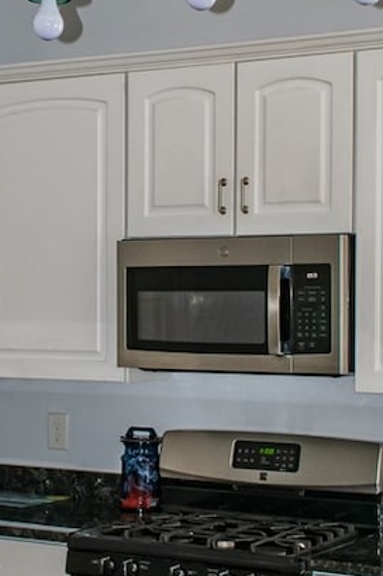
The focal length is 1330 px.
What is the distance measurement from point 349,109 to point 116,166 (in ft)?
2.45

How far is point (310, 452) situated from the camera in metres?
3.88

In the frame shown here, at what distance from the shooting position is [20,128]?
4.05 metres

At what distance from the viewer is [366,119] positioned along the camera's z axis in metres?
3.49

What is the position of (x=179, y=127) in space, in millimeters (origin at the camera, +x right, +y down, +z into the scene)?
(-34, -457, 3775)

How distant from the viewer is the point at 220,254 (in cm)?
370

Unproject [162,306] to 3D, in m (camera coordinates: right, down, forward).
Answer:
(-0.08, 0.05, 3.79)

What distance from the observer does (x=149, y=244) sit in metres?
3.80

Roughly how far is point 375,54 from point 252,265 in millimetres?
660

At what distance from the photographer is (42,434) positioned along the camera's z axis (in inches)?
175

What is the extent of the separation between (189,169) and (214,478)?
923 mm

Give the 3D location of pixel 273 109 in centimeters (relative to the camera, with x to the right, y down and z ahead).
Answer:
(23, -49, 363)

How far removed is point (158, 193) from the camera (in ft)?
12.5

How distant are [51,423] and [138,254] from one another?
2.83 feet

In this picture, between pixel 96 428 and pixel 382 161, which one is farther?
pixel 96 428

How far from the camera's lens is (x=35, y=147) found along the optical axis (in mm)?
4023

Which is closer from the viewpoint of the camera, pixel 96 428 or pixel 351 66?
pixel 351 66

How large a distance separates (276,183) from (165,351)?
57cm

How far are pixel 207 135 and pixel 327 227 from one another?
17.4 inches

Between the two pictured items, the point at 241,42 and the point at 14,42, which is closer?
the point at 241,42

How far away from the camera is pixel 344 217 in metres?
3.55
